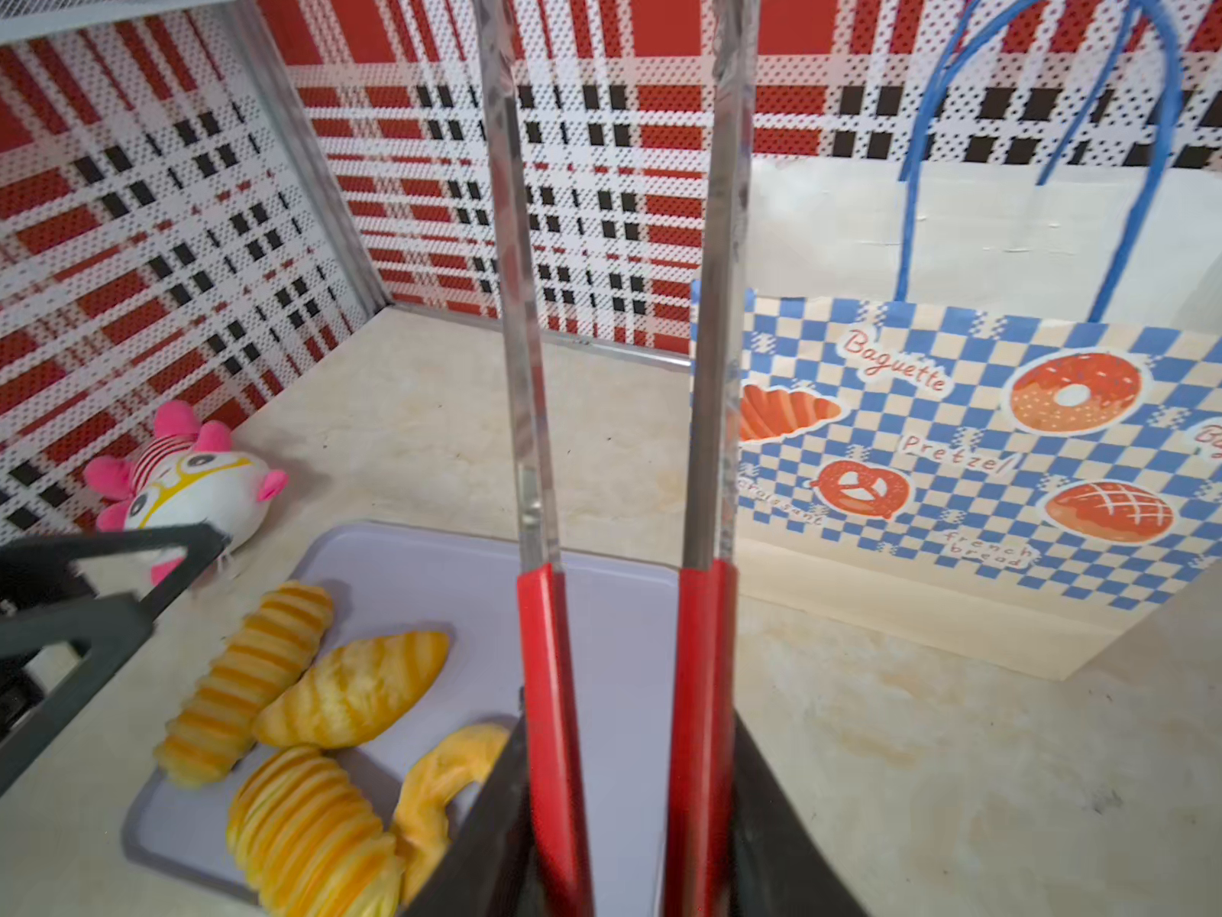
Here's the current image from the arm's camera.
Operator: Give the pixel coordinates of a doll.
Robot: x=201, y=484
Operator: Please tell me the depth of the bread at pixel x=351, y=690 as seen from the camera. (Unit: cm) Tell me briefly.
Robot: About 37.2 cm.
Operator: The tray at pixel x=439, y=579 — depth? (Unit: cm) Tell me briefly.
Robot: Roughly 47.6 cm.
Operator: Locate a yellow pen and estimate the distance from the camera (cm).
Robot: This photo doesn't show any yellow pen.
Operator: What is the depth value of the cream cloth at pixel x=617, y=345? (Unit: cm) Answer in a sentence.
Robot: I can't answer that: there isn't a cream cloth in the photo.
